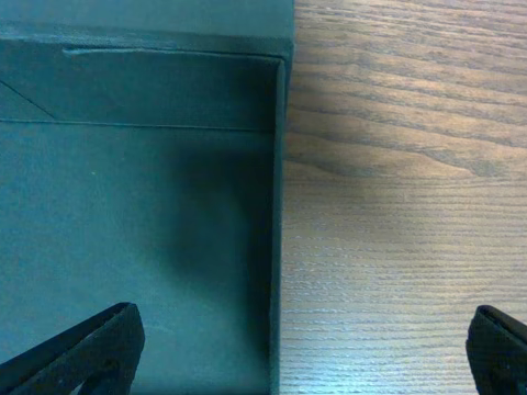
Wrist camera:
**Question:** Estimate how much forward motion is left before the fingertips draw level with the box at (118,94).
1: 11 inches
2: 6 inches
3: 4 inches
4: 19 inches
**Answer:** 3

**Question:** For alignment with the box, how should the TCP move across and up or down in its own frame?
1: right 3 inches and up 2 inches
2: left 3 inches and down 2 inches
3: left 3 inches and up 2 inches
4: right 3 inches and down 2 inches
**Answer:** 3

